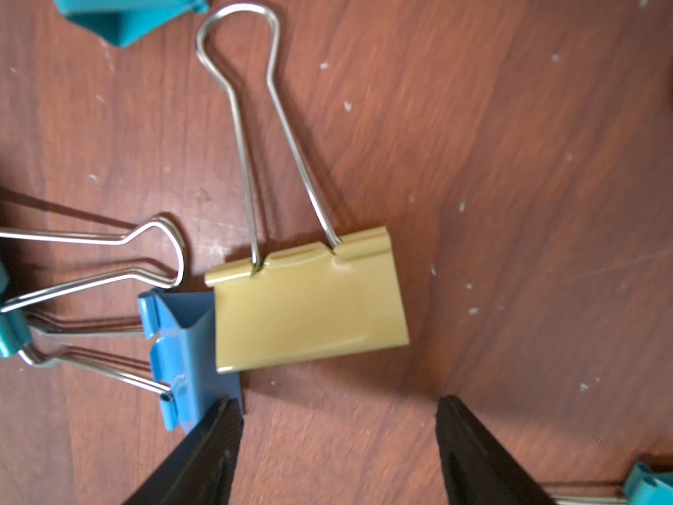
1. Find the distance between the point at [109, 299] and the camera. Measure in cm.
9.7cm.
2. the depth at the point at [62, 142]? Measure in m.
0.080m.
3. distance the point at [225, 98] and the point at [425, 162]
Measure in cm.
5.2cm.
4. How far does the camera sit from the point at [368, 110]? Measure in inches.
2.8in.
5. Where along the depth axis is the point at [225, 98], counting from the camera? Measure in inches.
2.9in.
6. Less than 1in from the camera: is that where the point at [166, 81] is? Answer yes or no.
No.
